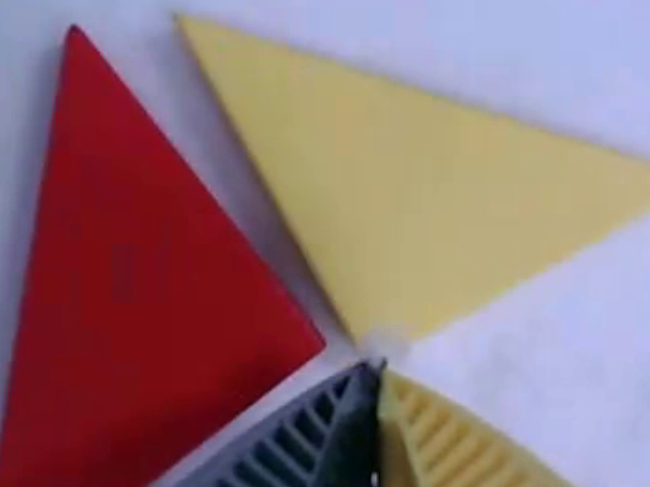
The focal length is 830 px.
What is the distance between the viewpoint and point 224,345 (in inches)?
5.66

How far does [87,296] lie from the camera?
0.146 m

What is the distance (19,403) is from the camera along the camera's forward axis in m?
0.145

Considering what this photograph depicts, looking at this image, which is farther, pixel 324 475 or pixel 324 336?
pixel 324 336

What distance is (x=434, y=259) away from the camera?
0.473 ft

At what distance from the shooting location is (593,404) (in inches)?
5.97

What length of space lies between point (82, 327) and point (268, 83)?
52mm

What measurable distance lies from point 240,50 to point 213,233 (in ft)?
0.105

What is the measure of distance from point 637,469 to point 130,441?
9.1cm

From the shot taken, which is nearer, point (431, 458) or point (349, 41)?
point (431, 458)

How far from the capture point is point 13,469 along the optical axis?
0.473 ft

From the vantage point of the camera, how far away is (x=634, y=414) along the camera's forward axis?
151 millimetres

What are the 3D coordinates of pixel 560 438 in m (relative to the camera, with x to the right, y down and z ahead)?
(0.043, 0.036, 0.151)

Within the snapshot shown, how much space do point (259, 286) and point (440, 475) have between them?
0.053 metres

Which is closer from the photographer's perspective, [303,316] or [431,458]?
[431,458]

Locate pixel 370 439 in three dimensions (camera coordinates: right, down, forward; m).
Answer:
(0.007, 0.028, 0.120)

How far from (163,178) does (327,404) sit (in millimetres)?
53

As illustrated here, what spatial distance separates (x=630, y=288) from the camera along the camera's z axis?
0.504ft

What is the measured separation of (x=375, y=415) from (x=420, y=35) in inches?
2.97

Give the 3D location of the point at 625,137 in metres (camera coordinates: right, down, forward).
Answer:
(0.058, -0.021, 0.156)

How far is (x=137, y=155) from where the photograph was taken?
147 mm
